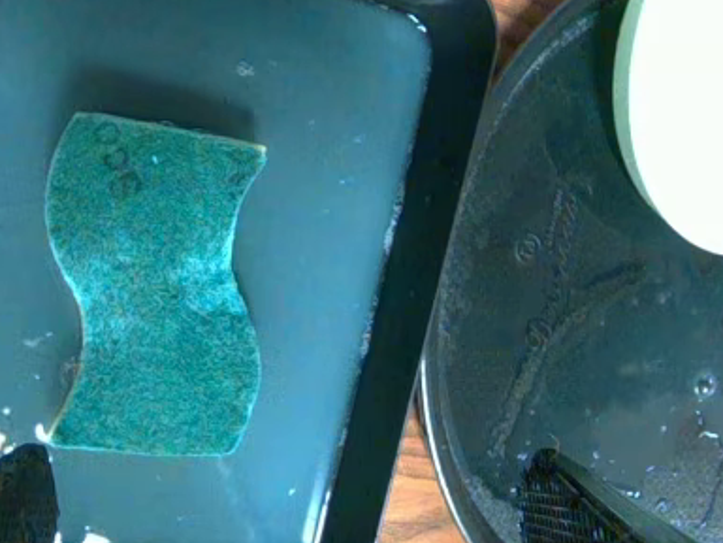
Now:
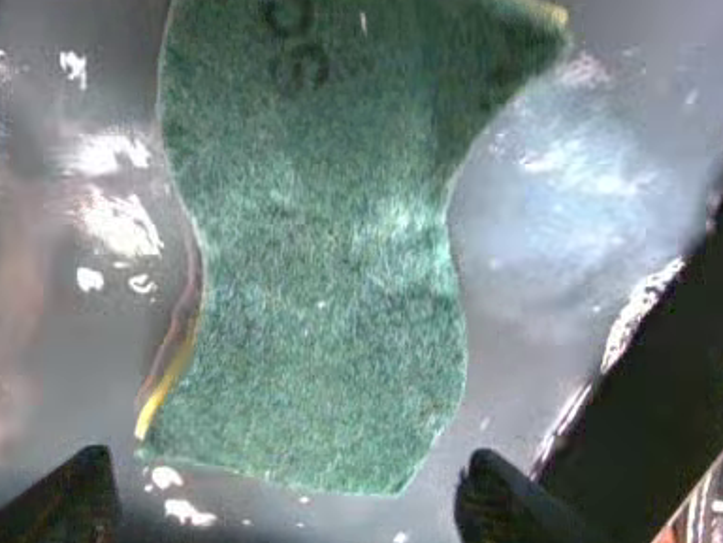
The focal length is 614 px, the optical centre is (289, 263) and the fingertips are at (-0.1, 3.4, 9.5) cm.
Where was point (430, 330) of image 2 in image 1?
[231, 335]
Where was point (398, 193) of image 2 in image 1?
[194, 249]
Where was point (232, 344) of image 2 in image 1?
[106, 357]
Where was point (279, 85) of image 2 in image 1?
[116, 195]
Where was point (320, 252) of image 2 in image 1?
[151, 286]
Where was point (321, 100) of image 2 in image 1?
[139, 200]
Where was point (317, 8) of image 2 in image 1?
[131, 155]
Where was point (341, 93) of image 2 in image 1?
[149, 195]
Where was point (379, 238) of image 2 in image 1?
[188, 278]
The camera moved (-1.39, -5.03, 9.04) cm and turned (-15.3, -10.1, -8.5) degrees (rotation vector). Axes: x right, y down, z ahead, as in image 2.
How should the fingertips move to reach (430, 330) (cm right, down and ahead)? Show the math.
Same point in image 1: (231, 335)
Lens distortion: small
Corrected for the turn = (231, 335) rotated by (15.3, 10.1, 8.5) degrees = (342, 169)
Parallax in y = 169 - 330 = -161 px
Pixels from centre = 169 - 263 = -94 px
Depth = (focal length * move down - pixels from centre * move ahead) / parallax = (614 * (-5.03) - (-94) * 9.04) / (-161) = (-3088.42 - (-849.76)) / (-161) = -2238.66 / (-161) = 13.9 cm
Right of the camera = (x - centre x) * depth / focal length = (430 - 289) * 13.9 / 614 = 3.2 cm
Down from the camera = (y - centre y) * depth / focal length = (330 - 263) * 13.9 / 614 = 1.5 cm
From the fingertips = (right, down, depth) - fingertips = (3.2, 1.5, 13.9) - (-0.1, 3.4, 9.5) = (3.3, -1.9, 4.4) cm
Between the fingers? no
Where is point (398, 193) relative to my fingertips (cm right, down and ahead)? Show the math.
Same point in image 1: (194, 249)
Lens distortion: small
Corrected for the turn = (194, 249) rotated by (15.3, 10.1, 8.5) degrees = (317, 75)
Parallax in y = 75 - 193 = -118 px
Pixels from centre = 75 - 263 = -188 px
Depth = (focal length * move down - pixels from centre * move ahead) / parallax = (614 * (-5.03) - (-188) * 9.04) / (-118) = (-3088.42 - (-1699.52)) / (-118) = -1388.9 / (-118) = 11.8 cm
Right of the camera = (x - centre x) * depth / focal length = (398 - 289) * 11.8 / 614 = 2.1 cm
Down from the camera = (y - centre y) * depth / focal length = (193 - 263) * 11.8 / 614 = -1.3 cm
From the fingertips = (right, down, depth) - fingertips = (2.1, -1.3, 11.8) - (-0.1, 3.4, 9.5) = (2.2, -4.7, 2.3) cm
Between the fingers? no
